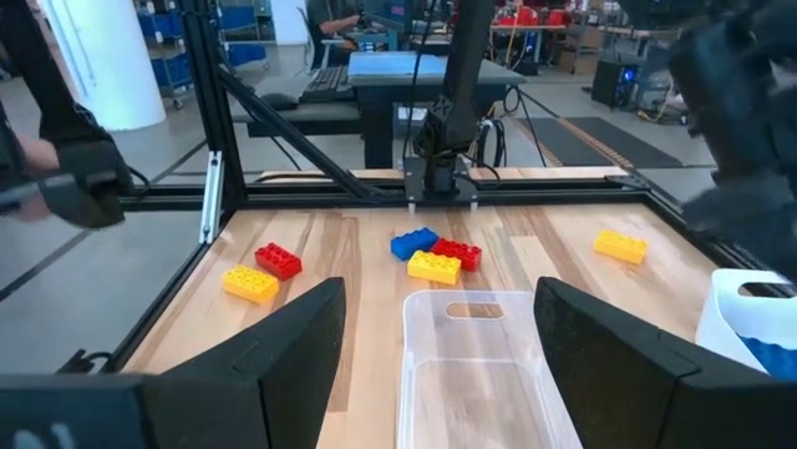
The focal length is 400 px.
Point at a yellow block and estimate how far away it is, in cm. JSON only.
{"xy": [432, 267], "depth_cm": 52.2}
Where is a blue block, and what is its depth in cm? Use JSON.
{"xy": [416, 241], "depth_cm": 58.0}
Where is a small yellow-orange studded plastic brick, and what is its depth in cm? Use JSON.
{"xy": [250, 284], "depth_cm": 49.2}
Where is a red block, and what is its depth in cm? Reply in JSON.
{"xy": [275, 260], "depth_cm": 54.0}
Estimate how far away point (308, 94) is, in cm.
112.8
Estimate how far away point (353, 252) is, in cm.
58.9
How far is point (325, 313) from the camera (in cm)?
8.4
